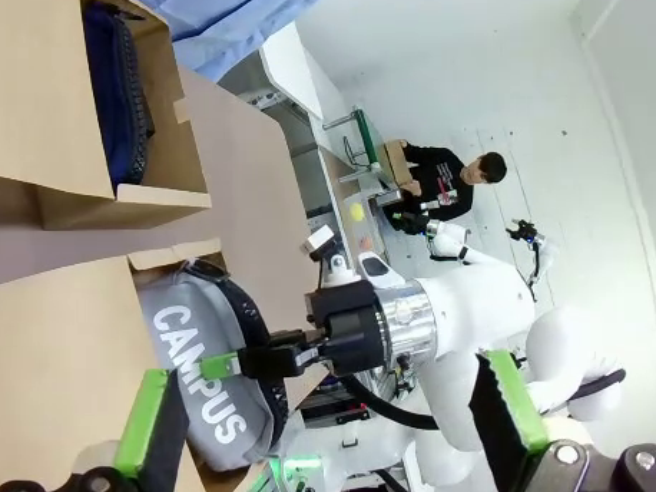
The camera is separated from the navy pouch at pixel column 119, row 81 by 442 millimeters.
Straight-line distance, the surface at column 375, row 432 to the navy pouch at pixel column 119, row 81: 841 millimeters.
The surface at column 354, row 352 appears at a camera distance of 492 millimeters.
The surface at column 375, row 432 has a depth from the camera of 1019 millimeters.
